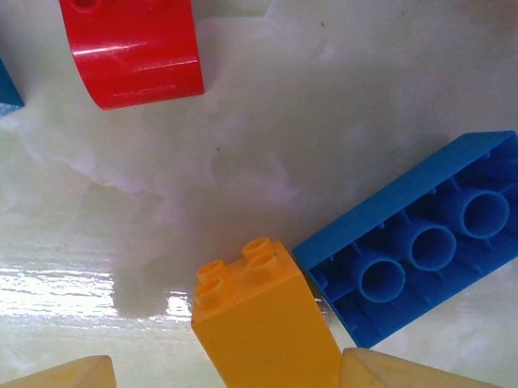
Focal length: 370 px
### Dragging the mouse pointer from the blue brick seen at (435, 230) to the yellow brick seen at (259, 326) in this image, which way would it move, right or left?
left

### A pointer held at the blue brick seen at (435, 230) should indicate the yellow brick seen at (259, 326). Which way in the image does it aim horizontally, right or left?
left

